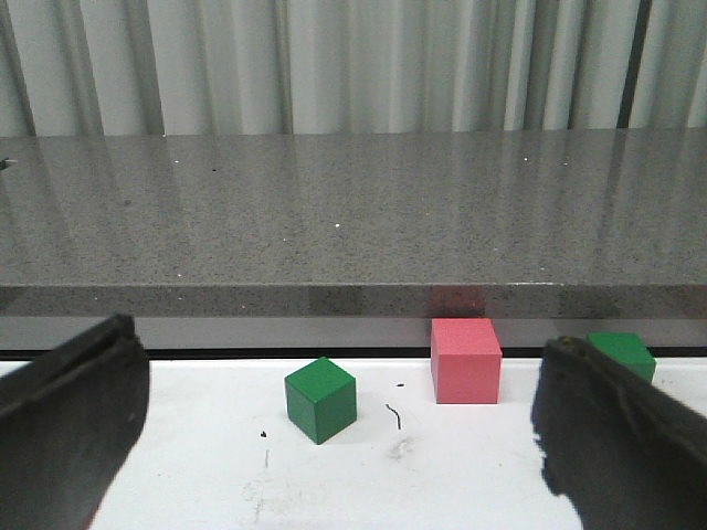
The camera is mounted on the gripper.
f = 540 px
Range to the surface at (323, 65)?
~1083 mm
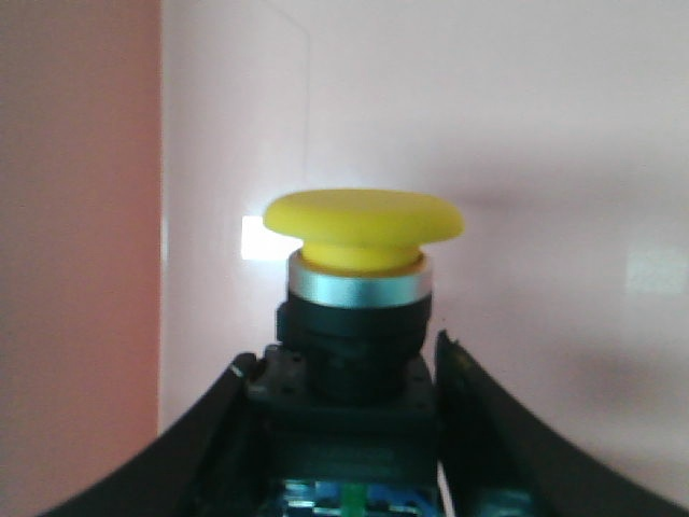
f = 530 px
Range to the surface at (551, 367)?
~200 mm
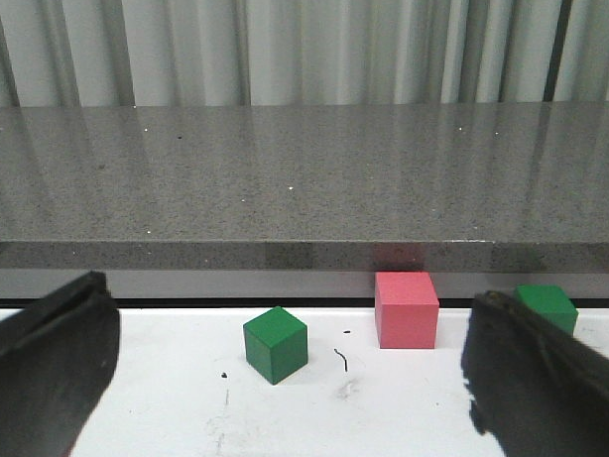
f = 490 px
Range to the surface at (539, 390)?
~79 mm
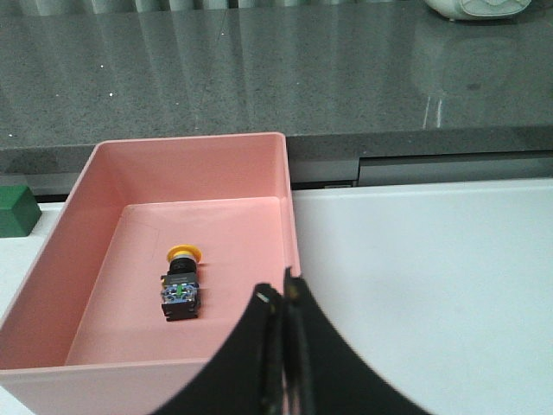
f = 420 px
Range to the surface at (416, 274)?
~487 mm
